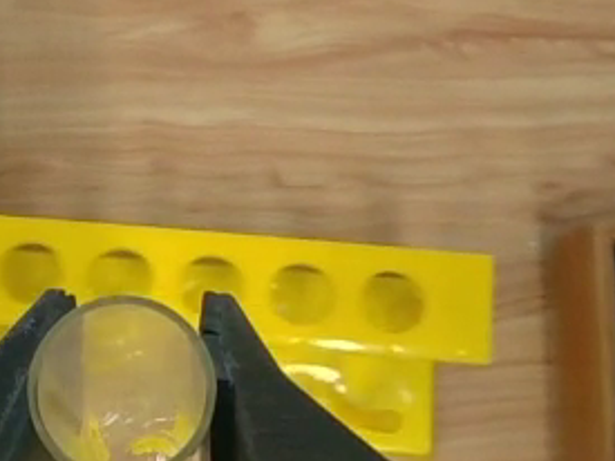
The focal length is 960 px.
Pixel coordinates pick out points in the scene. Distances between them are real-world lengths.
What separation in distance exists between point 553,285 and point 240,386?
1.181 ft

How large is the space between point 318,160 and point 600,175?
5.08 inches

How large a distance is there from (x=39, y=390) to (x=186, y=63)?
350mm

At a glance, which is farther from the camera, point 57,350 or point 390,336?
point 390,336

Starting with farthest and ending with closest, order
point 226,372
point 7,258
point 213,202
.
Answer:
point 213,202
point 7,258
point 226,372

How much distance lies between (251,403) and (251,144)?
345 mm

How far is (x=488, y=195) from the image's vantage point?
45.0cm

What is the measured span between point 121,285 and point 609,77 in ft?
0.85

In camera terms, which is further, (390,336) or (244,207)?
(244,207)

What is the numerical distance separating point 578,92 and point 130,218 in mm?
215

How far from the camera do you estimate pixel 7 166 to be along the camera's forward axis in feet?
1.39

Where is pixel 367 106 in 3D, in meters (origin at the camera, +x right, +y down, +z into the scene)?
(0.026, -0.057, 0.450)

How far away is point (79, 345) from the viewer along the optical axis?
110 mm

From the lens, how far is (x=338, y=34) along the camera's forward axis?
1.489 ft

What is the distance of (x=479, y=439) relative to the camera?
1.413ft

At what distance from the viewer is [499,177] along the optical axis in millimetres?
452

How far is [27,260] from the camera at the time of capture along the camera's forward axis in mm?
331

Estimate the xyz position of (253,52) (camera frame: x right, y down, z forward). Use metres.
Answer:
(-0.026, -0.083, 0.447)

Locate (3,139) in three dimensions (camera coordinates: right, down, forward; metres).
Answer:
(-0.139, -0.041, 0.424)

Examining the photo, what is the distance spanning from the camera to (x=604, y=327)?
1.300 feet

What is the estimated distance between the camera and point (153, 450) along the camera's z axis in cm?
10.6

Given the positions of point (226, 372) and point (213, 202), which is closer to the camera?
point (226, 372)

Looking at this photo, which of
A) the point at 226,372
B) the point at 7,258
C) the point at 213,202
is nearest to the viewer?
the point at 226,372
